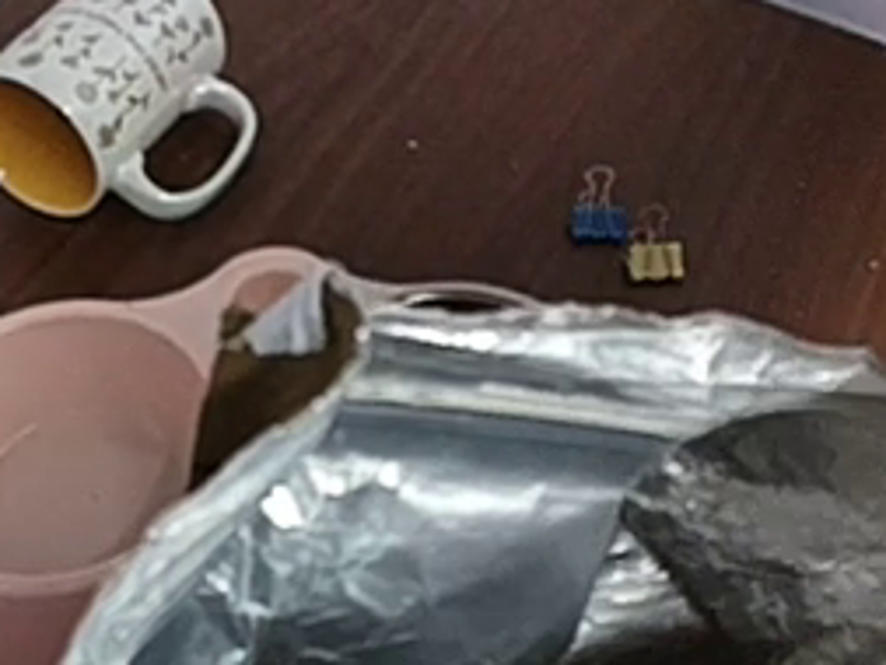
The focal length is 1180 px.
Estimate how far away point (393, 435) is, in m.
0.15
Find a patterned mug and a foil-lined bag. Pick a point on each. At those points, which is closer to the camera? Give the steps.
Patterned mug: pixel (64, 113), depth ≈ 50.8 cm
Foil-lined bag: pixel (523, 505), depth ≈ 16.7 cm
Comparison: 16.7 < 50.8
Closer to the camera: foil-lined bag
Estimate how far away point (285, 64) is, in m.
0.65
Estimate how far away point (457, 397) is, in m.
0.15
